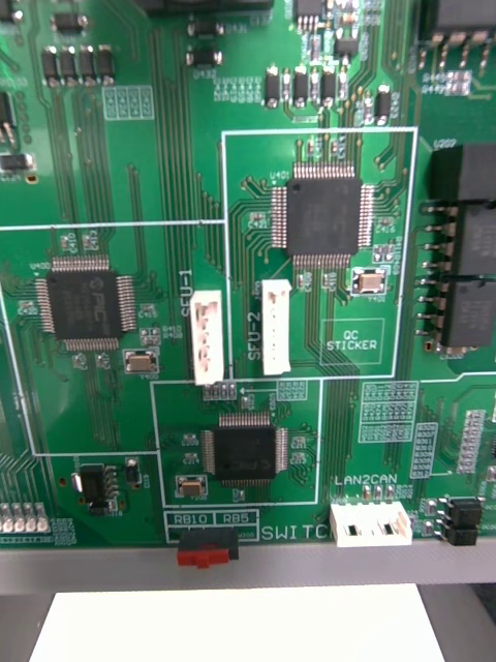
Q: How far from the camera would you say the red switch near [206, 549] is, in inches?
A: approximately 2.6 inches
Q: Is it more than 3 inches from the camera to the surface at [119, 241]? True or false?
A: false
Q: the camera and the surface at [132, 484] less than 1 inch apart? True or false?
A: false
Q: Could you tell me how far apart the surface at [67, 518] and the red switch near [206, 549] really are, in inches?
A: approximately 1.0 inches
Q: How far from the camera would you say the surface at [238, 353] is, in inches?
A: approximately 2.4 inches
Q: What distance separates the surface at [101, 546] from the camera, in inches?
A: approximately 2.9 inches
